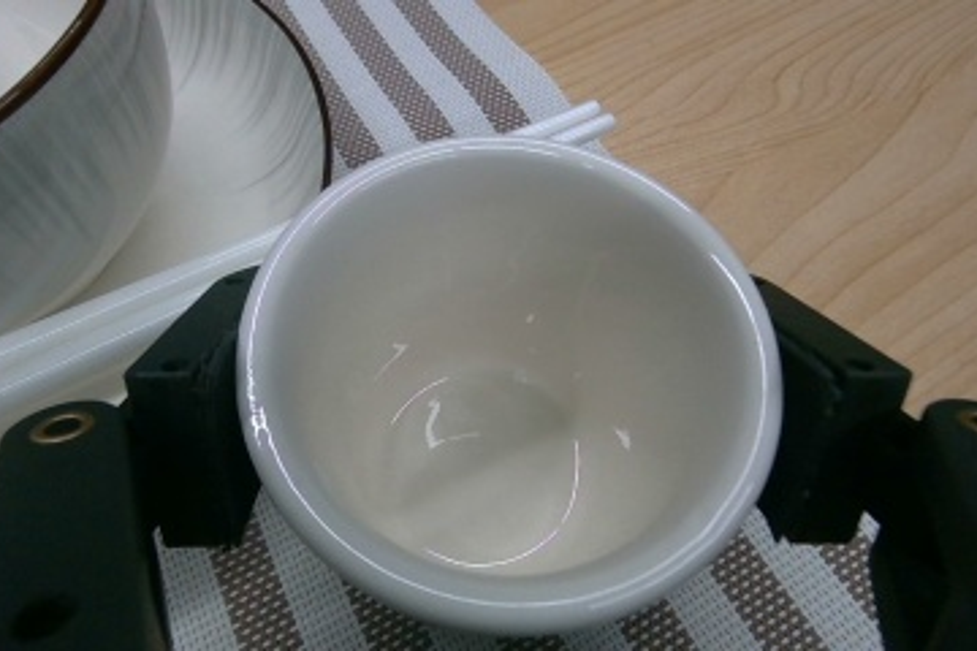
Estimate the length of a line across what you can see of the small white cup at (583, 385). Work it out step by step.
True size ≈ 6.8 cm
Edges: (242, 385), (777, 385)
Apparent size = 777 - 242 = 535 px
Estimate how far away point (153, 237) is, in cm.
15.5
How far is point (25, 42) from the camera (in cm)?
13.5
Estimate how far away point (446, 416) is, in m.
0.121
